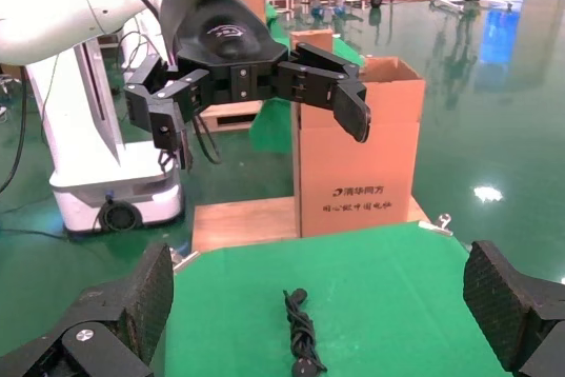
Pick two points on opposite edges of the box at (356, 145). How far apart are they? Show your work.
Real size ≈ 33.8 cm
Endpoints: (294, 148), (416, 144)
Size in the image = √((416 - 294)² + (148 - 144)²) = 122 px
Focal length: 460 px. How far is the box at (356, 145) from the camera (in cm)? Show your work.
Distance = focal length · real size / size in the image = 460 · 33.8 / 122 = 127.4 cm
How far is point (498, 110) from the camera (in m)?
2.659
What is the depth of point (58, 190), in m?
1.811
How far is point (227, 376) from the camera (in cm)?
68.1
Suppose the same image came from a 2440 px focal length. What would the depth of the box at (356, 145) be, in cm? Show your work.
Distance = focal length · real size / size in the image = 2440 · 33.8 / 122 = 676.0 cm
